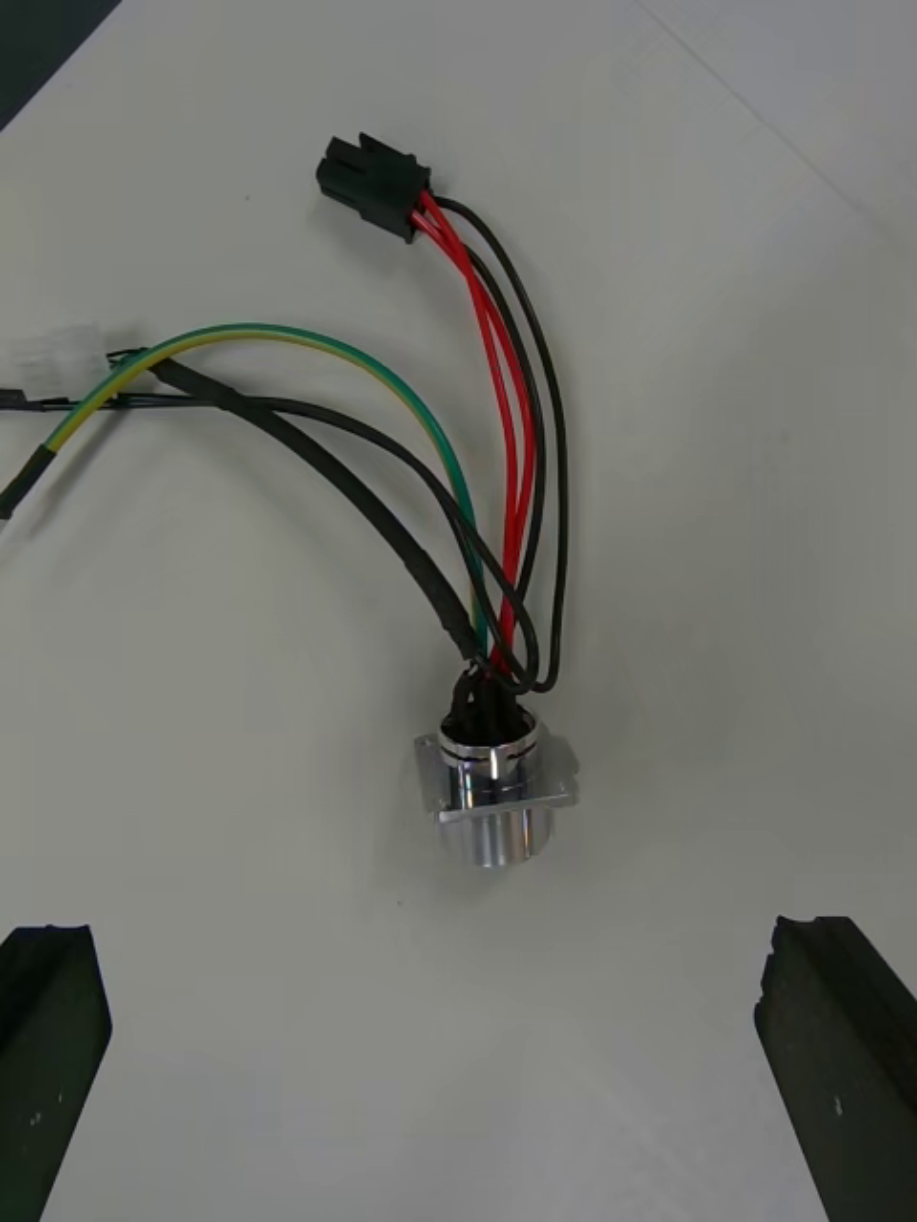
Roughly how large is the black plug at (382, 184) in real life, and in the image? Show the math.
Real size ≈ 2.5 cm
Opposite edges: (323, 155), (419, 203)
Apparent size = √((419 − 323)² + (203 − 155)²) = 107 px
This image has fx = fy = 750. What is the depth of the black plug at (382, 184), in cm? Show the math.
Distance = focal length × real size ÷ apparent size = 750 × 2.5 ÷ 107 = 17.5 cm
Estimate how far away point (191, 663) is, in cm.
18.1
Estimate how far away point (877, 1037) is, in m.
0.081
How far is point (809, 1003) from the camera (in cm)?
9.2
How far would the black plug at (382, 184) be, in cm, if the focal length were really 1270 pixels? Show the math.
Distance = focal length × real size ÷ apparent size = 1270 × 2.5 ÷ 107 = 29.7 cm
